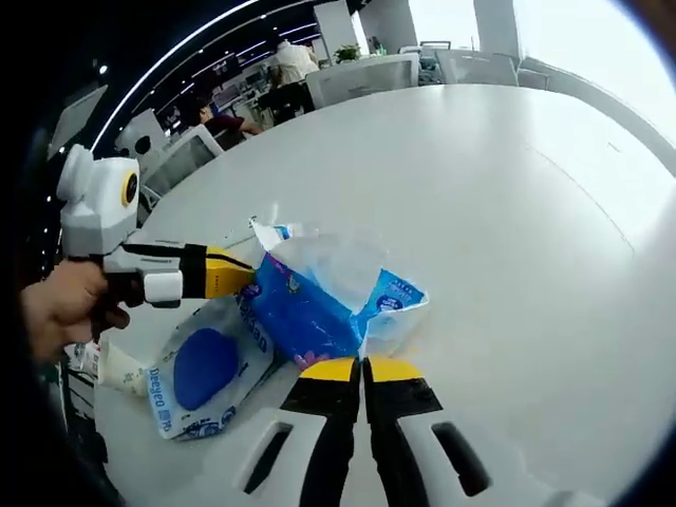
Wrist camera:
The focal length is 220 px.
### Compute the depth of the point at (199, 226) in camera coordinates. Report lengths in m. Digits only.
0.380

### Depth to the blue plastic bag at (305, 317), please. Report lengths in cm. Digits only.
14.6

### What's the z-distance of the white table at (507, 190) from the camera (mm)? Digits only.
235

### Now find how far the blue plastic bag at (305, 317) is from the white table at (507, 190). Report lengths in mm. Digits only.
279

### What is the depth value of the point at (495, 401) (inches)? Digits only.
4.6

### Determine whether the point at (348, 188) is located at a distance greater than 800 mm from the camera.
no

